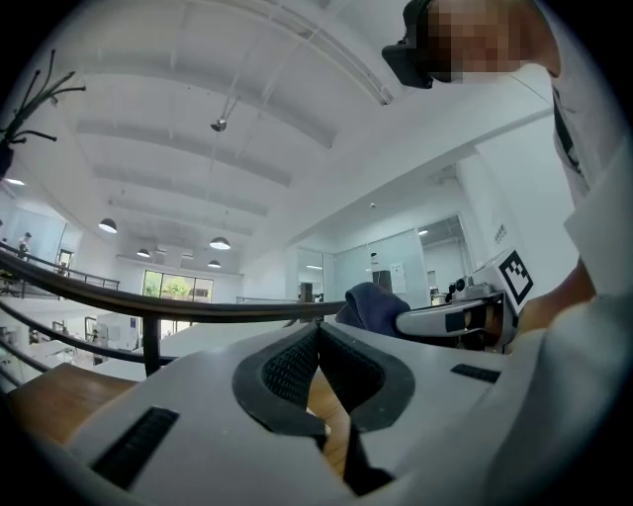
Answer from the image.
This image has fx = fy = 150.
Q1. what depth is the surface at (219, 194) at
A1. 13.2 feet.

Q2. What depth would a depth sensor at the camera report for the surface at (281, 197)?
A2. 15.3 feet.

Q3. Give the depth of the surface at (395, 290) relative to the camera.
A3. 12.6 feet.

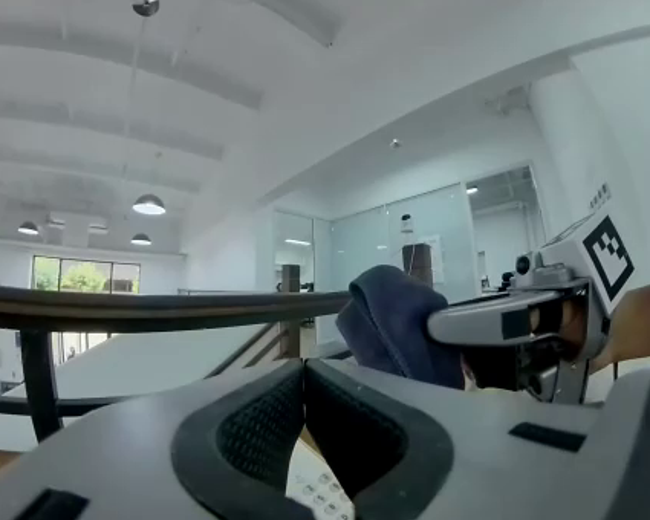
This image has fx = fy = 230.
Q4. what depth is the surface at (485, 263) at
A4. 13.4 feet.

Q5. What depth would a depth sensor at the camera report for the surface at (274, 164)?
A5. 10.8 feet.

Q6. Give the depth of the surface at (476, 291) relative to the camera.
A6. 11.2 feet.

